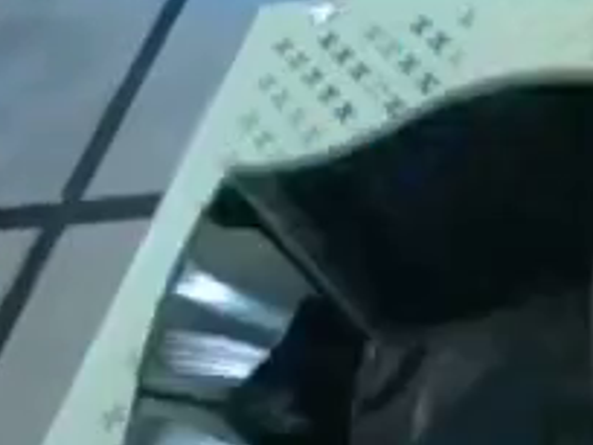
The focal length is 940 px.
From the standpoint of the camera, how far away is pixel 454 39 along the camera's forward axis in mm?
267

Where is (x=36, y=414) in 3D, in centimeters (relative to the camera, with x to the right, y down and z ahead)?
(-47.9, 36.5, 192.9)

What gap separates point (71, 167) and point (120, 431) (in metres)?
2.31

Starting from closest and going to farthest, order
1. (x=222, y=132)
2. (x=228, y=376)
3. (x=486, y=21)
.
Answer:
1. (x=228, y=376)
2. (x=486, y=21)
3. (x=222, y=132)

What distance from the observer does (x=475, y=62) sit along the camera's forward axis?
0.26m

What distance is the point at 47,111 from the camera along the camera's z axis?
107.31 inches

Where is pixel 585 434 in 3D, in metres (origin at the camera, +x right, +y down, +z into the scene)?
(0.028, 0.021, 0.088)

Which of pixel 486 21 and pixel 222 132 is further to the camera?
pixel 222 132

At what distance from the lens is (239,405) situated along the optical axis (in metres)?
0.18

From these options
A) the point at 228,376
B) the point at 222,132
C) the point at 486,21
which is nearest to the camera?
the point at 228,376

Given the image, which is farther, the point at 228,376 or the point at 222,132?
the point at 222,132

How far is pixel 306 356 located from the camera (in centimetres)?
18.4

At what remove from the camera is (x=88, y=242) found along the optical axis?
2221mm

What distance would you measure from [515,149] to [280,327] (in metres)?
0.06

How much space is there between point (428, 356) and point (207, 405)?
42 millimetres

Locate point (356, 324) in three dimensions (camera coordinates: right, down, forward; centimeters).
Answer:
(1.2, 2.0, 18.6)

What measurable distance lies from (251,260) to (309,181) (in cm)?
2.1

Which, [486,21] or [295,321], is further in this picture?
[486,21]

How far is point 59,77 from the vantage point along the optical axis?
2.83m

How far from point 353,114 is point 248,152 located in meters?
0.03

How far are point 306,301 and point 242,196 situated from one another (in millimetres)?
23

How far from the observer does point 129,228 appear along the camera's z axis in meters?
2.19

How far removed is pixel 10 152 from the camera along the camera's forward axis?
8.787 ft
